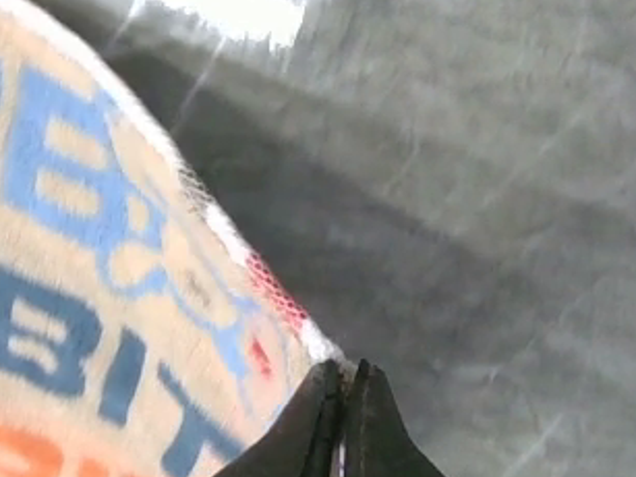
[request] Depth of pixel (125, 123) from the viewer? [millimetres]
[reply] approximately 192 millimetres
[request] Depth of pixel (303, 158) from the viewer? [millimetres]
[reply] approximately 189 millimetres
[request] Depth of pixel (46, 345) from the viewer? [millimetres]
[reply] approximately 240 millimetres
[request] Depth of pixel (83, 386) from the viewer? [millimetres]
[reply] approximately 244 millimetres
